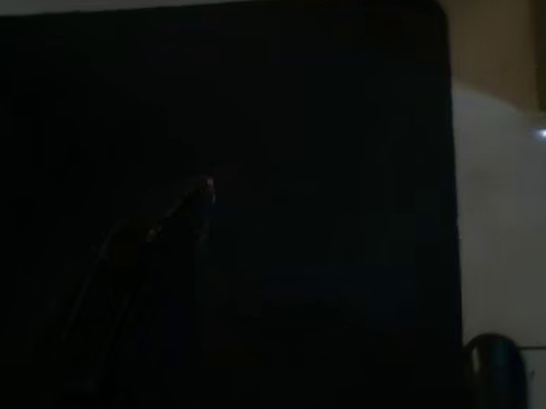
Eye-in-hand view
**Question:** From the camera, how far is pixel (468, 309), in cm?
**Answer:** Looks like 66.8 cm.

**Question:** Guess how far pixel (489, 236) is from the lens. Report lengths in cm.
**Answer:** It's 66.6 cm away.

**Question:** What distance is pixel (425, 149) from the camera at, in cm?
**Answer:** 68.4 cm.

**Question:** which is nearer, pixel (178, 286) or pixel (523, 316)
**Answer:** pixel (178, 286)

**Question:** How far off is pixel (468, 309) from pixel (498, 241), in cm?
**Answer:** I'd say 8.1 cm.

**Question:** i need the depth for pixel (437, 272)
Report lengths in cm.
**Answer:** Roughly 67.6 cm.

**Question:** Judging from the image, how far is pixel (178, 286) from pixel (523, 316), in cm?
**Answer:** I'd say 63.8 cm.

**Question:** From this vantage point, how far off is pixel (498, 241), in cm?
**Answer:** 66.3 cm.

